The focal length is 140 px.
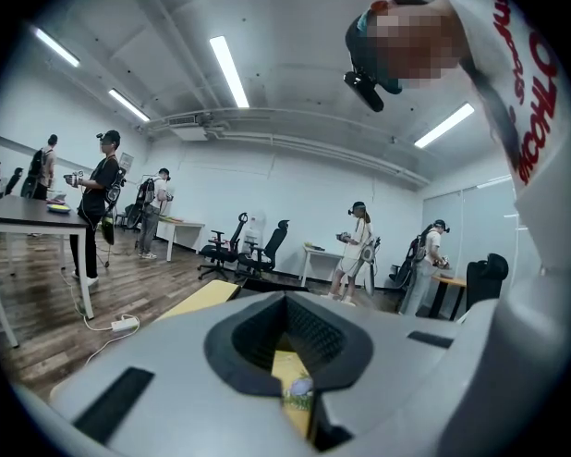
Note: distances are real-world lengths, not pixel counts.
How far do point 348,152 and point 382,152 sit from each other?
4.407 feet

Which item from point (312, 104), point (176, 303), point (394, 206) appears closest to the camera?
point (176, 303)

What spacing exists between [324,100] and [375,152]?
1.688 m

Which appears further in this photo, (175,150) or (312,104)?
(175,150)

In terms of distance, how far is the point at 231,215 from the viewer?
291.4 centimetres

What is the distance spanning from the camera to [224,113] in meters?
2.392

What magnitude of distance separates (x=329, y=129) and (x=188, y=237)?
4.167m

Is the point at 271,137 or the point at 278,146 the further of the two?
the point at 278,146

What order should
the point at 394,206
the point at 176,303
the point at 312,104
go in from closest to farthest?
the point at 176,303, the point at 312,104, the point at 394,206

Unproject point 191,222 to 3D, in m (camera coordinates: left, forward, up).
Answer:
(1.956, 2.577, 0.118)

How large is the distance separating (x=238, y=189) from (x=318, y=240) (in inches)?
80.64

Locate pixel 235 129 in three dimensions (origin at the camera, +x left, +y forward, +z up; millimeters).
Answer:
(1221, 2838, 2422)

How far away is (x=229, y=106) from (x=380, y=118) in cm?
326.6

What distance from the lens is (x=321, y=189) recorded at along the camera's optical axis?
113.89 inches

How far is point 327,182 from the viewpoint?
113.87 inches

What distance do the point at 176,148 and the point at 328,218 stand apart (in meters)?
4.466

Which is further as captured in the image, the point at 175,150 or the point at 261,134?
the point at 175,150

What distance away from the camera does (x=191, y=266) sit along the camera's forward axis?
2152 mm

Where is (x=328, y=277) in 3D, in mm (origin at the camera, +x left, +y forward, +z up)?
(-940, 2903, -1066)

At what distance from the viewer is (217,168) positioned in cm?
293.0

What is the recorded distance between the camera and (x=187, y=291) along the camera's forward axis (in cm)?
142.7

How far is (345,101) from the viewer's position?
2026 mm

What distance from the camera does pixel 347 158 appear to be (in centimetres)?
248.2
